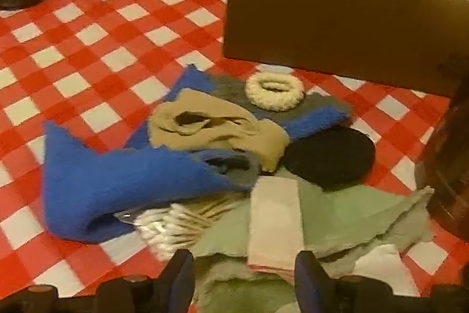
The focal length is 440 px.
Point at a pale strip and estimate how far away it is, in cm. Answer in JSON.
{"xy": [275, 222], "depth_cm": 23.9}
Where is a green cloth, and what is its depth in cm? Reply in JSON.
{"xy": [347, 210], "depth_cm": 31.8}
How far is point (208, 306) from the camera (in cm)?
25.4
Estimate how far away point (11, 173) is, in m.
0.315
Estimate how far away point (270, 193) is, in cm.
26.5
